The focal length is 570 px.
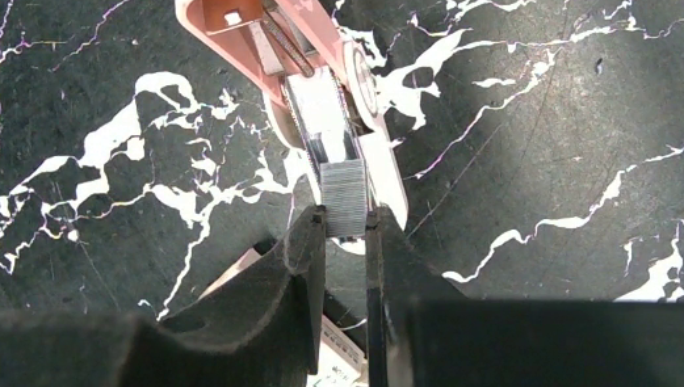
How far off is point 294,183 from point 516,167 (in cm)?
7.2

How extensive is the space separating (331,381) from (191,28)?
12.4cm

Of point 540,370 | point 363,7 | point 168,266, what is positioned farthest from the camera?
point 168,266

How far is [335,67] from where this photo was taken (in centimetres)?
14.2

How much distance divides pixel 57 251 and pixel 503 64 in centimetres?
17.2

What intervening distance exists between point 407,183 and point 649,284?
0.273ft

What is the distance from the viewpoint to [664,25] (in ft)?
0.506

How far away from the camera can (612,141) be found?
16.6cm

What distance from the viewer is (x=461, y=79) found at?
0.170 metres

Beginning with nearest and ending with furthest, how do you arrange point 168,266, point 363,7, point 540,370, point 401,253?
point 540,370
point 401,253
point 363,7
point 168,266

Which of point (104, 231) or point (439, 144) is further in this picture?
point (104, 231)

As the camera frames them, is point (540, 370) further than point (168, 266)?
No

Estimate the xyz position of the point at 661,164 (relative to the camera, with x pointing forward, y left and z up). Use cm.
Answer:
(16.6, -9.6, 0.9)

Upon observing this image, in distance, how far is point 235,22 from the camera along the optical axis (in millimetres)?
114

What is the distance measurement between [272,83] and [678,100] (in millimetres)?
117

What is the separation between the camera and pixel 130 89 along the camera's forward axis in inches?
7.59

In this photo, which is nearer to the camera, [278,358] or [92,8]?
[278,358]

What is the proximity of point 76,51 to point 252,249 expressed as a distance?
8.9 cm

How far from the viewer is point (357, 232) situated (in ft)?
0.489

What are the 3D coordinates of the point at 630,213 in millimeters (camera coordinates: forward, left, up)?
(172, -90, -6)

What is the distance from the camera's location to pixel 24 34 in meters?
0.194

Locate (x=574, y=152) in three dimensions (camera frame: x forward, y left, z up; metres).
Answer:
(0.170, -0.071, 0.012)

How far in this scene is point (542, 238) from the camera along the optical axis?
0.180 m
